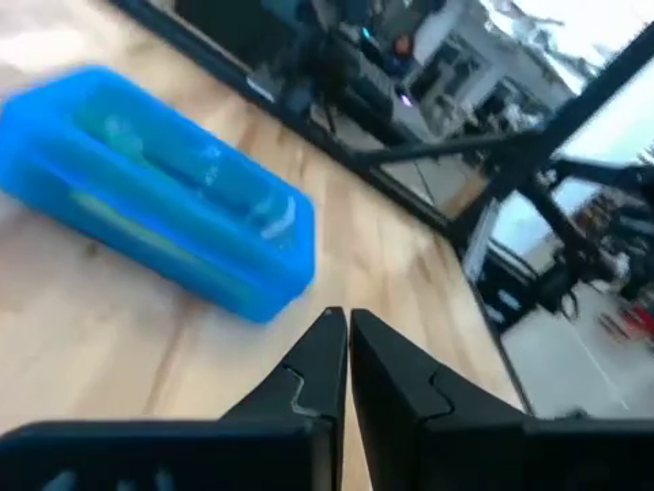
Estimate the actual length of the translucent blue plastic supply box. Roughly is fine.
0.19 meters.
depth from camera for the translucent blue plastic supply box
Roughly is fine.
0.23 meters.
